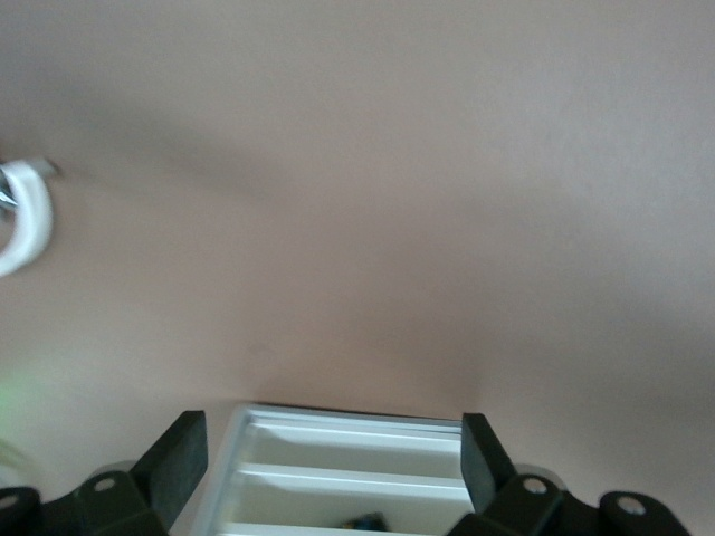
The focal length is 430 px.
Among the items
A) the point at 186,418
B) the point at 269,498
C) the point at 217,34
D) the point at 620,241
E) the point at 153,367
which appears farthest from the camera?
the point at 153,367

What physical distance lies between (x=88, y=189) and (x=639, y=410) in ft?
2.151

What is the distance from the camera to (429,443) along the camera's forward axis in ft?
1.678

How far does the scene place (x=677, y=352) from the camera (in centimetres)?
48.2

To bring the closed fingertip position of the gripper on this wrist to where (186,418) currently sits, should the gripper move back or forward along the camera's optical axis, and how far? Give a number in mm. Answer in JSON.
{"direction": "back", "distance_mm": 20}

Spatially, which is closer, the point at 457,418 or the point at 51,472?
the point at 457,418

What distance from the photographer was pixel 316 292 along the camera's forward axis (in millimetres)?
455

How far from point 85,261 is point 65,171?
93mm

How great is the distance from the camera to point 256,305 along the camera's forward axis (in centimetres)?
46.3

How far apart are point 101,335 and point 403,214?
0.361m

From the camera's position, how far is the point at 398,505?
466 millimetres

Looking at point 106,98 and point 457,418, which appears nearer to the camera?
point 106,98

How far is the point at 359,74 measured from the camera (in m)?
0.367

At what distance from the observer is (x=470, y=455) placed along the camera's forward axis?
0.443 feet

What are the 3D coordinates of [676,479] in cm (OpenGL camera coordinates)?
(41.5, -27.3, -56.6)

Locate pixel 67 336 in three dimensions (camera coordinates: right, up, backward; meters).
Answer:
(-0.330, -0.072, -0.483)

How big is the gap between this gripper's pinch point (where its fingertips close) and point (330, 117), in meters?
0.296

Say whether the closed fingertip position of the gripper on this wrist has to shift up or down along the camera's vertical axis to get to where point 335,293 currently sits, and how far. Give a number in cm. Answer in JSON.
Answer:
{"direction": "up", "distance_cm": 4.1}

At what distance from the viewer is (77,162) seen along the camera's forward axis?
40.1 cm

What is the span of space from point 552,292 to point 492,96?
0.686 ft

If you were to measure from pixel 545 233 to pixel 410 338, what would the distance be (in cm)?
17.7

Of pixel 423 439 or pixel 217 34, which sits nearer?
pixel 217 34

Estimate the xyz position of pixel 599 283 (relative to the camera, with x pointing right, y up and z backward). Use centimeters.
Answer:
(24.8, -1.1, -44.8)

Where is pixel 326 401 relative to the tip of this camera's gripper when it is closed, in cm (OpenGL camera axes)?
(-3.1, -9.2, -35.3)

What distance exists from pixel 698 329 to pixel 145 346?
61.4 cm

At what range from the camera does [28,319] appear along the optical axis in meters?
0.474

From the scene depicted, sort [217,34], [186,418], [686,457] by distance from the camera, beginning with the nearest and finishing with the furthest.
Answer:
1. [186,418]
2. [217,34]
3. [686,457]
